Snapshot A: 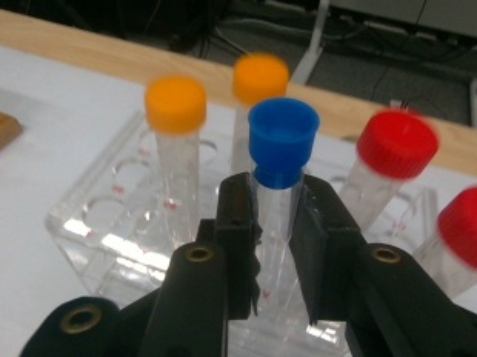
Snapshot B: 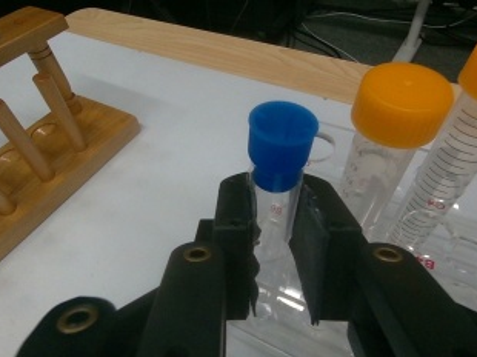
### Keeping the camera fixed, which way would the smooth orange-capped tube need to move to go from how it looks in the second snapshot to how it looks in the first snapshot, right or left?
left

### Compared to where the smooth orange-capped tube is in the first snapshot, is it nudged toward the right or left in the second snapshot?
right

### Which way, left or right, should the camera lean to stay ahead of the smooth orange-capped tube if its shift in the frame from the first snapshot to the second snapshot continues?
right

